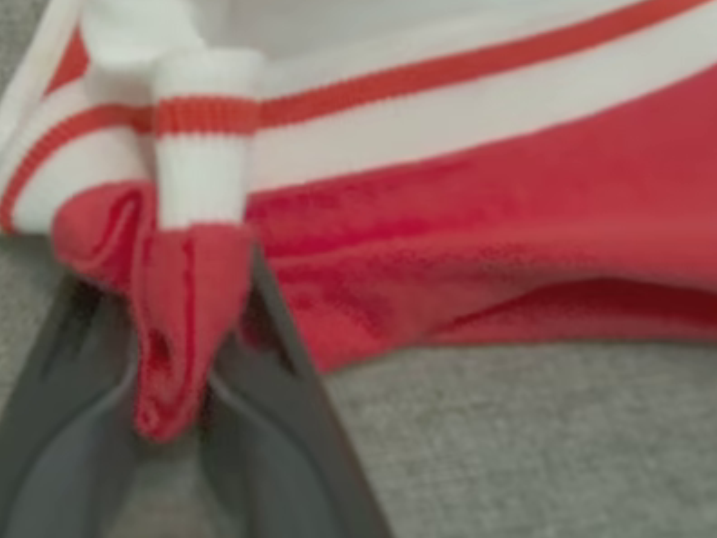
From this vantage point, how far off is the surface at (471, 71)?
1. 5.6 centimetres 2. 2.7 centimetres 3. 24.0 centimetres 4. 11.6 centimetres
4
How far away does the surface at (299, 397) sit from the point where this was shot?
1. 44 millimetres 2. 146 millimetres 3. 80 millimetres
3
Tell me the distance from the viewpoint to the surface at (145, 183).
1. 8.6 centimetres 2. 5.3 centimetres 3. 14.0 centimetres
1
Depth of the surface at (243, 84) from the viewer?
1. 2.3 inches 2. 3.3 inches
2
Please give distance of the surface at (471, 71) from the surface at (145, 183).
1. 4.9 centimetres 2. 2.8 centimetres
1
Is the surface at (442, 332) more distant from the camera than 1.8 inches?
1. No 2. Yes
2
